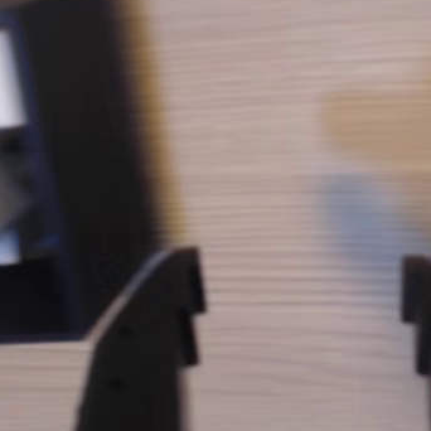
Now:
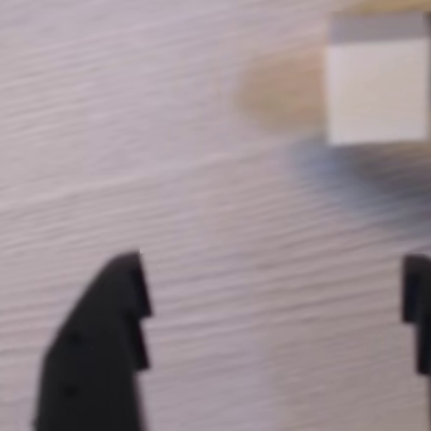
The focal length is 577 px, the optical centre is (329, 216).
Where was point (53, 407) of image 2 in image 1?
on the gripper
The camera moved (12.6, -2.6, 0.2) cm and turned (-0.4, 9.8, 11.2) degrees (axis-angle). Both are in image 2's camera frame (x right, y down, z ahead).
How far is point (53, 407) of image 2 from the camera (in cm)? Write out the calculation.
In image 1: it moves with the camera, so can't triangulate
Depth by eye ≈ 8.0 cm
